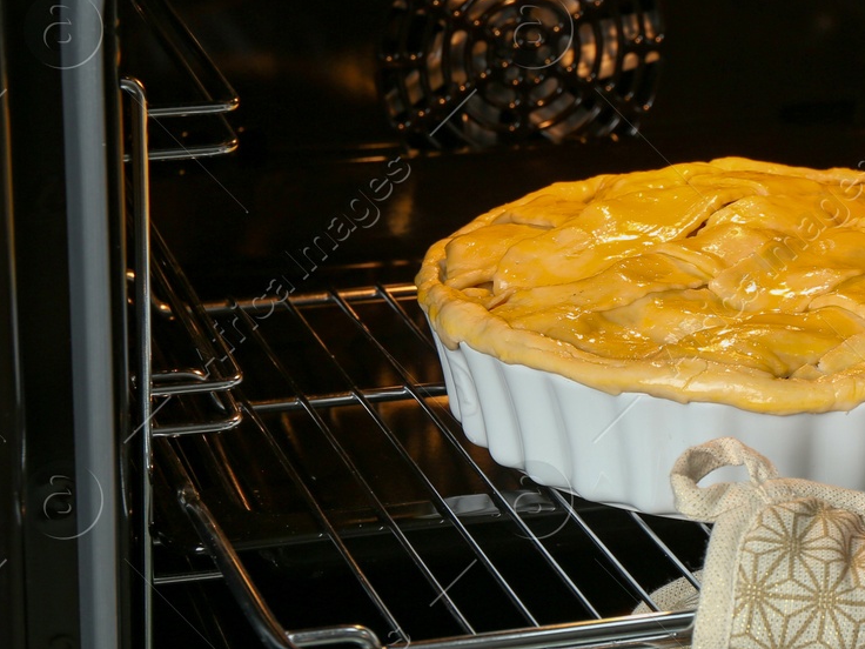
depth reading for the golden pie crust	112.9 centimeters
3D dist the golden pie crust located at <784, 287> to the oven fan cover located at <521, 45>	24.4 centimeters
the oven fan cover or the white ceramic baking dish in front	The white ceramic baking dish
